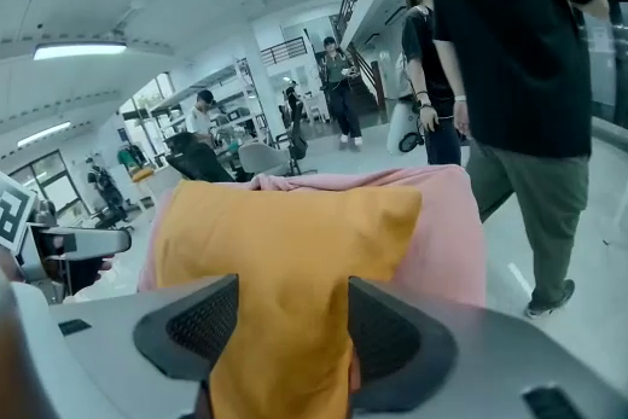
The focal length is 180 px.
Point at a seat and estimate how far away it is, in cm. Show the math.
Location: (256, 156)
Edge pixels: (240, 156), (290, 161)
Span in the image = sqrt((290 - 240)^2 + (161 - 156)^2) = 50 px
Physical span ≈ 44.7 cm
Depth = focal length * physical span / span in the image = 180 * 44.7 / 50 = 160.9 cm
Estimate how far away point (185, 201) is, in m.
0.278
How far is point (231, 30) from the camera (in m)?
2.476
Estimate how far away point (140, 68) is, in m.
2.465
